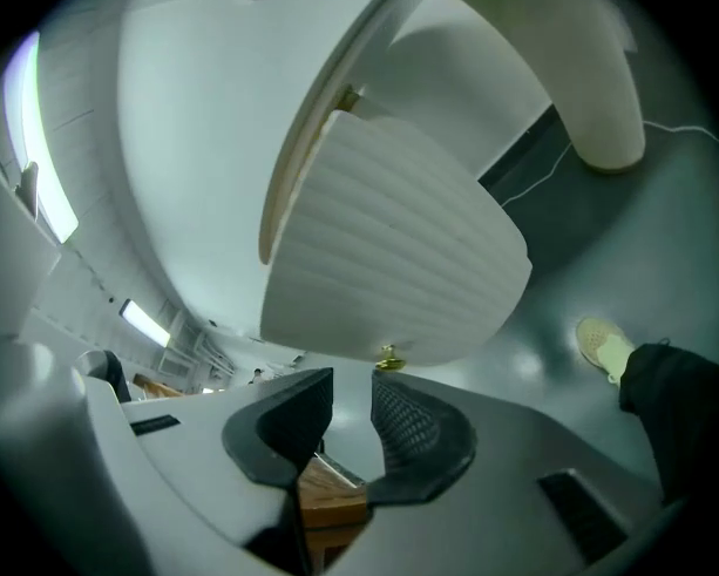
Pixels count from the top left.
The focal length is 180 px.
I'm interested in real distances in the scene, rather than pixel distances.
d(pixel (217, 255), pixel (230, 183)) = 71 cm
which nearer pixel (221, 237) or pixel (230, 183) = pixel (230, 183)
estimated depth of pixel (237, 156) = 62 cm
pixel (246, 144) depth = 58 cm
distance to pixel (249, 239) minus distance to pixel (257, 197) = 25 cm
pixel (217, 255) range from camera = 119 cm
